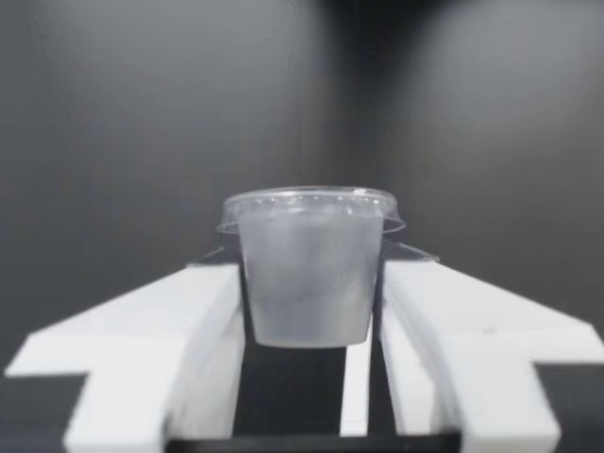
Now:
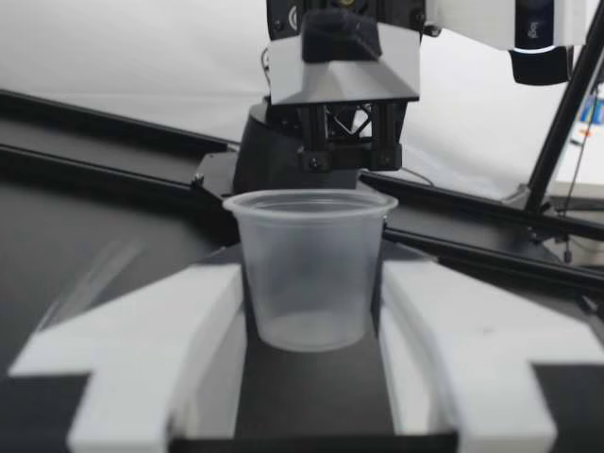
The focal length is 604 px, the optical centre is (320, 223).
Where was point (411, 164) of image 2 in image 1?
out of view
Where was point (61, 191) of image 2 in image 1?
out of view
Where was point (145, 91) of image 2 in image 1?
out of view
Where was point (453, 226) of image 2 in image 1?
out of view
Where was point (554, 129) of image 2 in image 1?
out of view
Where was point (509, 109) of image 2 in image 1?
out of view
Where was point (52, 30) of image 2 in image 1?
out of view
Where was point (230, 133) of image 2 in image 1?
out of view
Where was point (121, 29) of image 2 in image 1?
out of view
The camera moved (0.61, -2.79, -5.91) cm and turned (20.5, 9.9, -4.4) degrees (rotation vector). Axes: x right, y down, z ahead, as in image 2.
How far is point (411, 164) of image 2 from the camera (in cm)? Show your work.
Same point in image 1: out of view, so can't triangulate
Depth: about 86.1 cm
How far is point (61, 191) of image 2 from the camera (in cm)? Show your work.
Same point in image 1: out of view, so can't triangulate
Depth: about 54.5 cm
